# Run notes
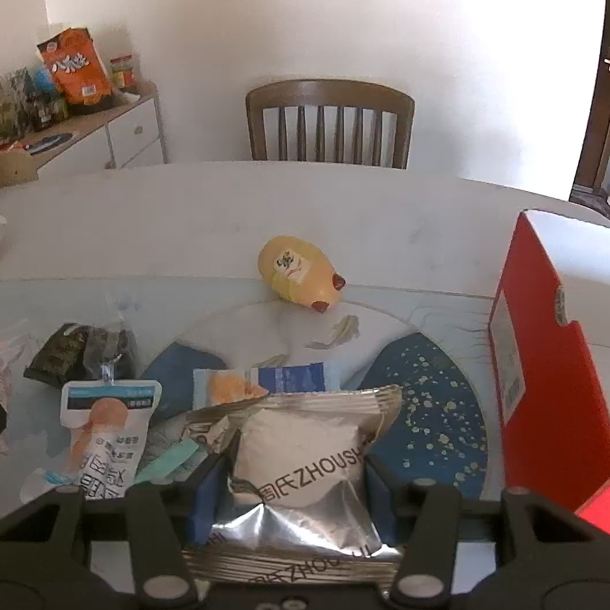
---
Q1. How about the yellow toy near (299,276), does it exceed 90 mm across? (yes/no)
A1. No

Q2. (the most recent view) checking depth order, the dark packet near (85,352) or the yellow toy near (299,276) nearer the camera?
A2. The dark packet

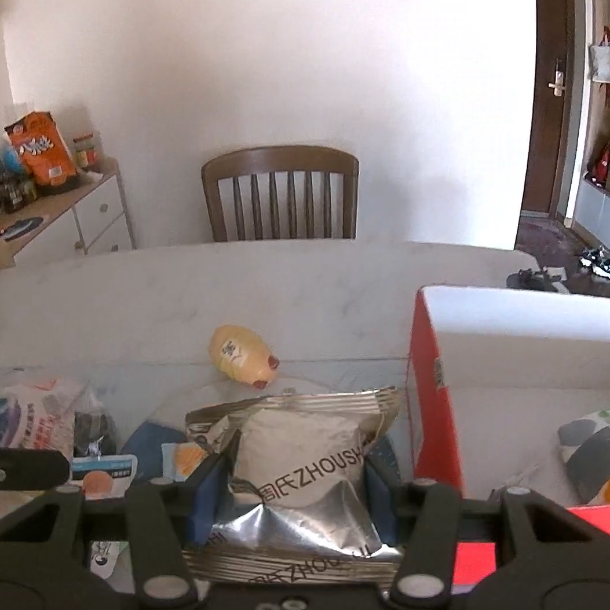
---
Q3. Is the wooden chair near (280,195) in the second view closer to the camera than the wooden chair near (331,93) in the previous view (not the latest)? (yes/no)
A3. No

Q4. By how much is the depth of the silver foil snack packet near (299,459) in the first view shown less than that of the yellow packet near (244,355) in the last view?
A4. 266 mm

